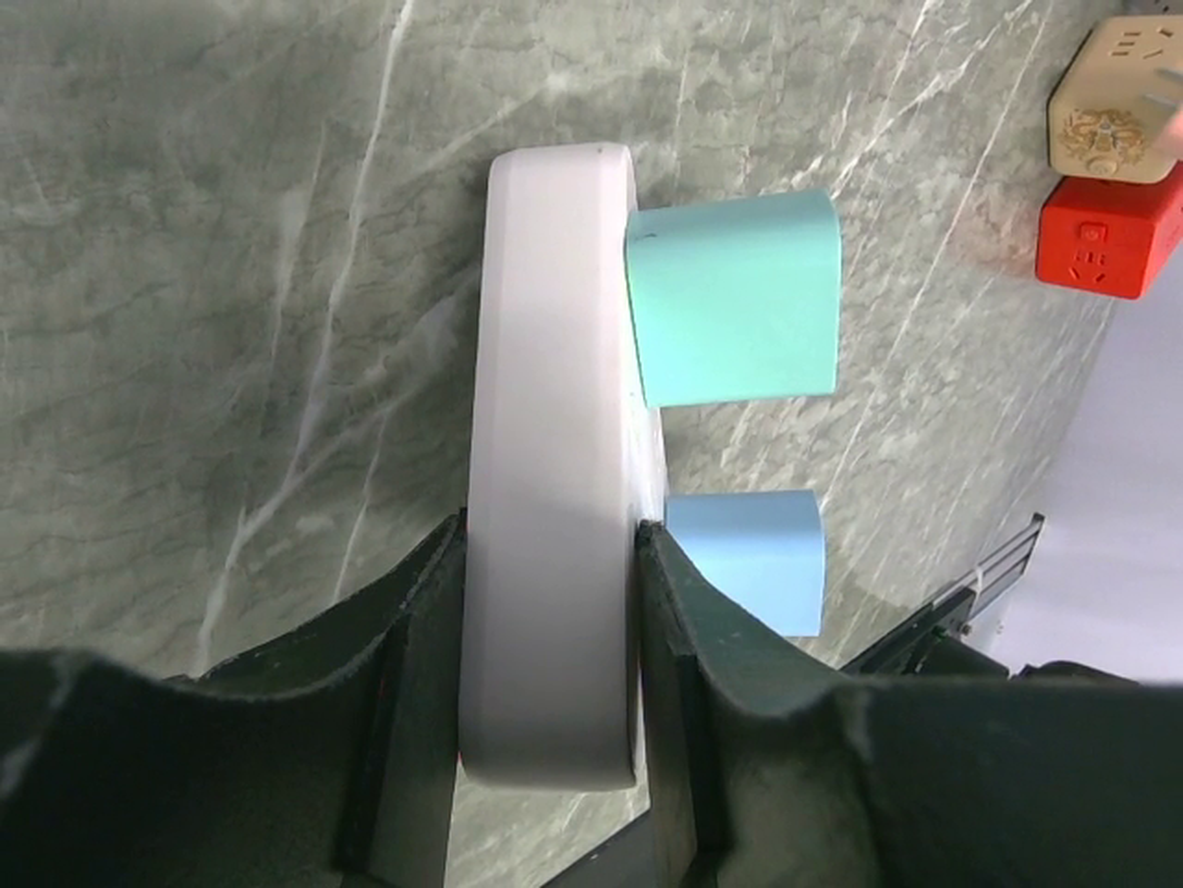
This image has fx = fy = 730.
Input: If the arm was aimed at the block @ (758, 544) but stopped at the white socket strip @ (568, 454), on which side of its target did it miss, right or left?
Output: left
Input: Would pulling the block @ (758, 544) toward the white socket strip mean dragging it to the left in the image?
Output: yes
